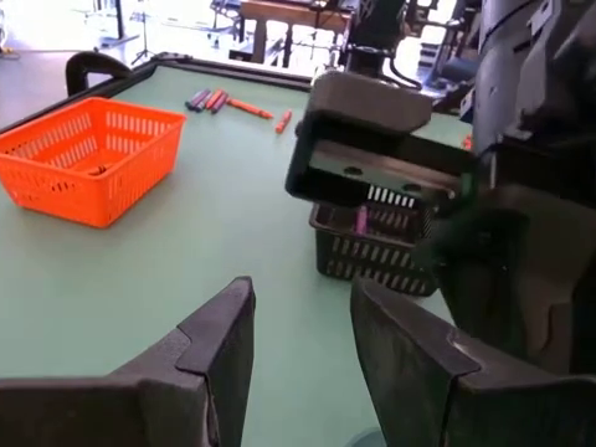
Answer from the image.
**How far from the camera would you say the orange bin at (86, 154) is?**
42.9 centimetres

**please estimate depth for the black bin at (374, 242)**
30.4 centimetres

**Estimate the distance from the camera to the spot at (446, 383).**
6.2 centimetres

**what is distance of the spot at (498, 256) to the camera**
14.1 centimetres

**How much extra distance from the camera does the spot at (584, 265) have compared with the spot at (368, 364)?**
3.6 centimetres

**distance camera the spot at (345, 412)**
24.9 centimetres

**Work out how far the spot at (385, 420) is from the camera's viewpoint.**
8.5 centimetres

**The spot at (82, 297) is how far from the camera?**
29.3 centimetres

